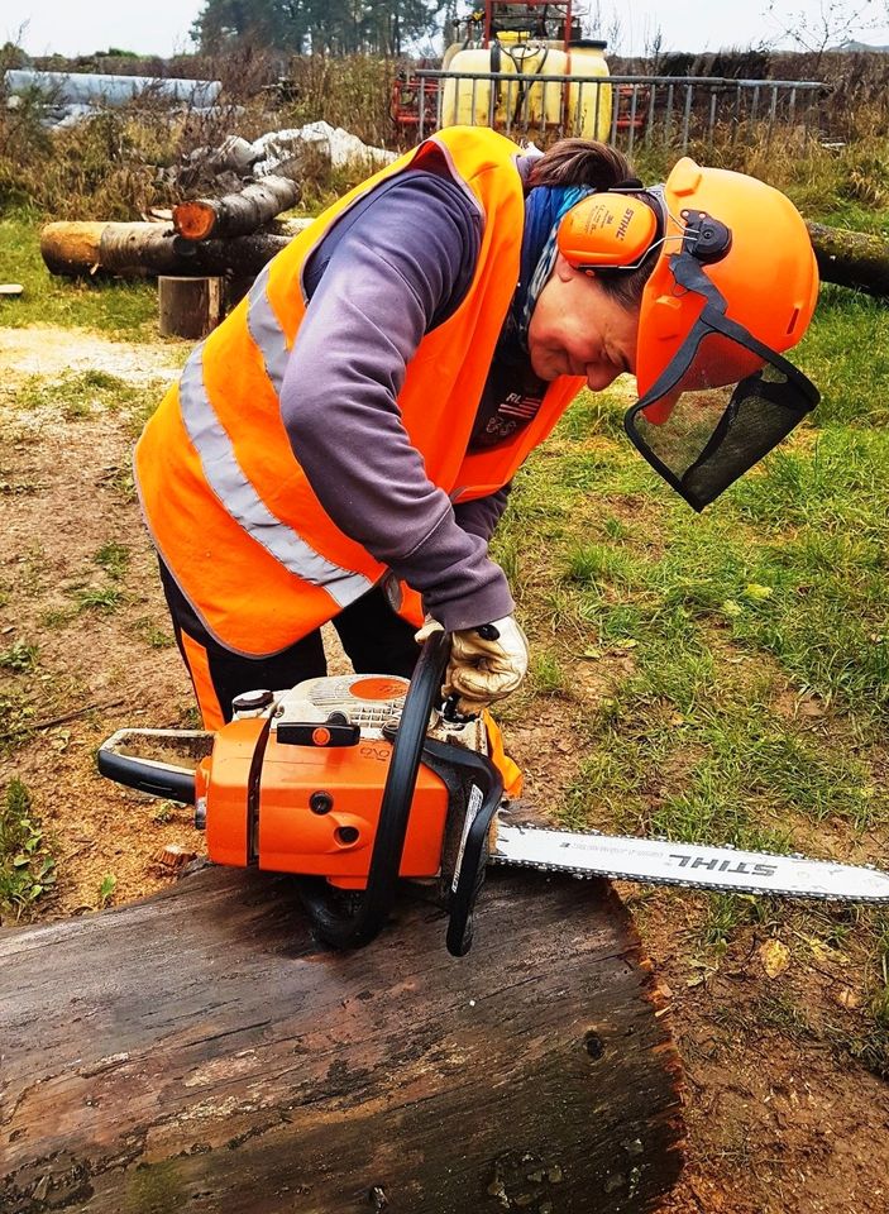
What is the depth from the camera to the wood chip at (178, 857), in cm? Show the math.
Opposite edges: (155, 858), (196, 858)
Actual size across the view ~ 11.7 cm
Size in pixels = 196 - 155 = 41 px
Focal length ~ 980 px
Depth = focal length * actual size / size in pixels = 980 * 11.7 / 41 = 279.7 cm
